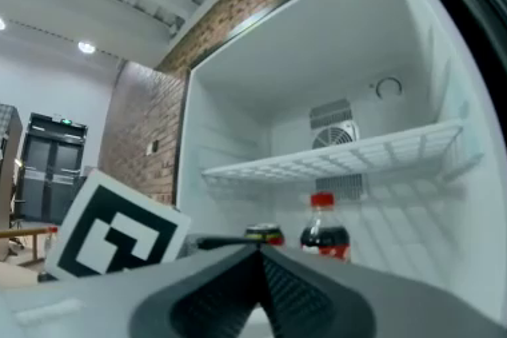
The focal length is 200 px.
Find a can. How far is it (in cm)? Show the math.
Location: (271, 234)
Edges: (246, 234), (282, 234)
Size in pixels = 282 − 246 = 36 px
Actual size ≈ 5.3 cm
Distance = focal length × actual size / size in pixels = 200 × 5.3 / 36 = 29.4 cm
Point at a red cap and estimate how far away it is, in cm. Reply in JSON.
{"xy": [324, 199], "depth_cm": 23.4}
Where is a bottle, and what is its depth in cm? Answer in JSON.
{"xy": [324, 237], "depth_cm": 21.1}
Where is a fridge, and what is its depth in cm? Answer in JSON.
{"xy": [392, 56], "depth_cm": 28.2}
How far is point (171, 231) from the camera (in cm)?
10.2
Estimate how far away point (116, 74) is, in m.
4.964
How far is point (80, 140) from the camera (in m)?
4.303
